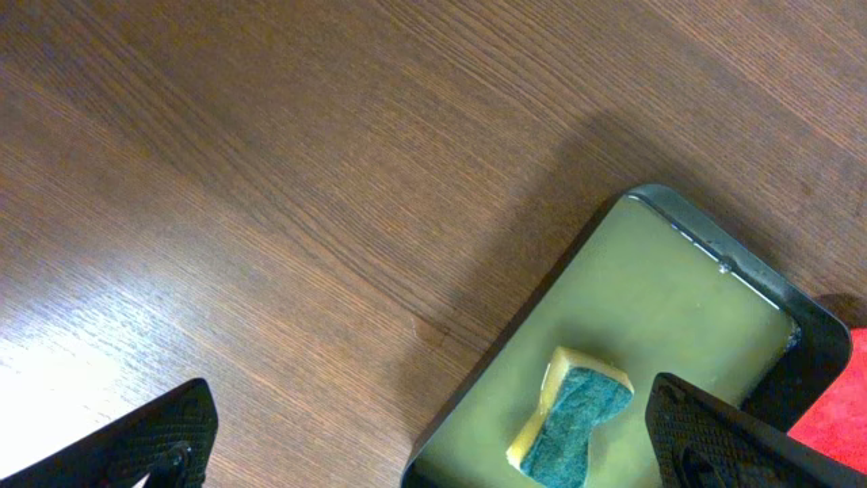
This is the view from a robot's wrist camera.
Lateral offset direction of the sponge located at (588, 391) relative to the TCP: left or right? -> Right
Along the gripper's forward direction, how far do the fingertips have left to the sponge located at (588, 391)? Roughly is fine. -> 15 centimeters
